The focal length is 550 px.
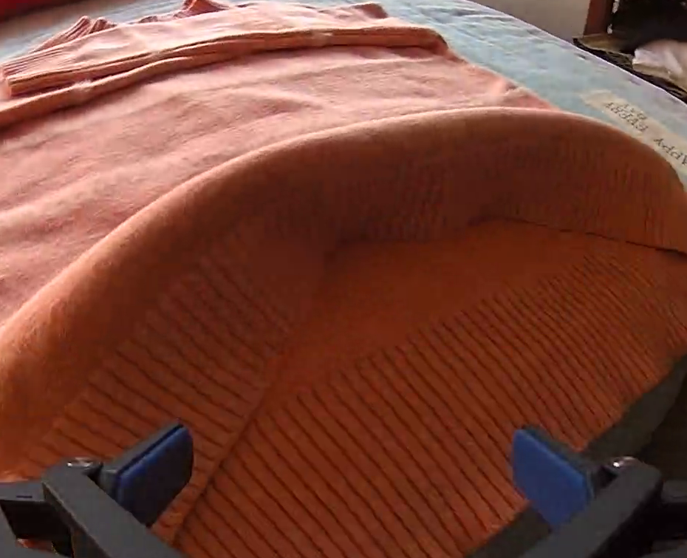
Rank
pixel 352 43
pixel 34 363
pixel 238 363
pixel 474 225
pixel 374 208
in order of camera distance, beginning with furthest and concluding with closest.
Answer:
1. pixel 352 43
2. pixel 474 225
3. pixel 374 208
4. pixel 238 363
5. pixel 34 363

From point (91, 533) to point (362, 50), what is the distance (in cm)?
47.7

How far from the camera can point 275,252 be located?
0.759ft

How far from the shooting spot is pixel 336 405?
0.203 meters

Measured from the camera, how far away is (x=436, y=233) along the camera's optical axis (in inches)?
10.98

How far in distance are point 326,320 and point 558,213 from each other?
0.159 m

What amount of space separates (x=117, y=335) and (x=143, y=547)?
5.04 inches

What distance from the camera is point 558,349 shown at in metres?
0.240

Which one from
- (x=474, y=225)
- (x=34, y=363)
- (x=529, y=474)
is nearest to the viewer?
(x=529, y=474)

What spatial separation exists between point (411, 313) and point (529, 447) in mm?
120

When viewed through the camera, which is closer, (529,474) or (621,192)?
(529,474)

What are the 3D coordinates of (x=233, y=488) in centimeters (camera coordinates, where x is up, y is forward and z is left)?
(-7.1, 17.5, 3.8)

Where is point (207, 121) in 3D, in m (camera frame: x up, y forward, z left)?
(0.104, 0.346, 0.090)

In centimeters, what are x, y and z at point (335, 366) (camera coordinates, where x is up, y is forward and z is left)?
(-3.5, 21.6, 0.3)

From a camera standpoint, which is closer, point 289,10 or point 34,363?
point 34,363

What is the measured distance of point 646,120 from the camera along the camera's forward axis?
0.494 meters

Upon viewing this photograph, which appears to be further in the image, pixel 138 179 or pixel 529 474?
pixel 138 179

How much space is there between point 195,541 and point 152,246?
10.6 cm

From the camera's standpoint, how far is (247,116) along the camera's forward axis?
14.01 inches

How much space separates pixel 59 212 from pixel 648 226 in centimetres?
34.7

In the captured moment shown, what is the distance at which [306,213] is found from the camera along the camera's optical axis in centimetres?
24.3

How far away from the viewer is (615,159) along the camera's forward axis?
0.297 metres

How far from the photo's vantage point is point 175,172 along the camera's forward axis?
0.302 metres
